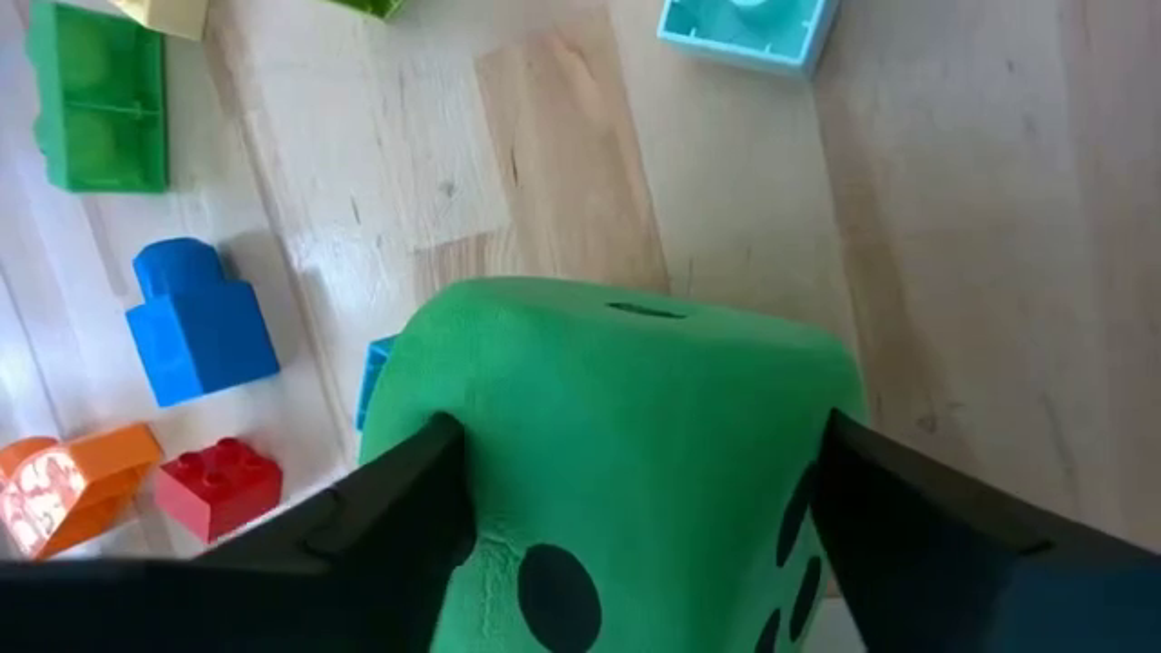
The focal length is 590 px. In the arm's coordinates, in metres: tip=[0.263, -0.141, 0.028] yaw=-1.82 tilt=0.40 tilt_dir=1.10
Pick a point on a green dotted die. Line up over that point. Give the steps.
Green dotted die: at (617, 454)
Going straight down, the gripper lands at: (639, 434)
Gap right in the picture ≈ 0.006 m, ignoring height (the point only appears left of the landing spot because of the viewpoint)
Gap up in the picture ≈ 0.012 m, ignoring height (the point only appears below the landing spot because of the viewpoint)
Picture right, in the arm's axes = (cos(yaw), sin(yaw)) = (cos(-1.82), sin(-1.82)) = (-0.247, -0.969)
Picture up, in the arm's axes = (-sin(yaw), cos(yaw)) = (0.969, -0.247)
Move = gap right * picture right + gap up * picture up = 0.006 * (-0.247, -0.969) + 0.012 * (0.969, -0.247) = (0.010, -0.009) m
Target = tip + move = (0.263, -0.141) + (0.010, -0.009) = (0.273, -0.150) m
Length of the move = sqrt(0.010^2 + (-0.009)^2) = 0.013 m
Already lined up (within 0.02 m)? 0.013 < 0.02, so yes
